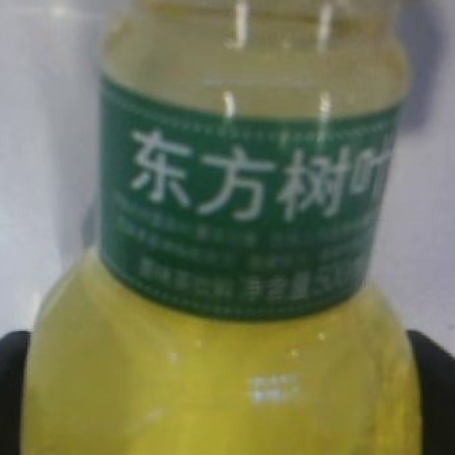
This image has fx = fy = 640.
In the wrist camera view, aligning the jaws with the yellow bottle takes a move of 0 mm to the right and 25 mm up.
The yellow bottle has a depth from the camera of 80 mm.
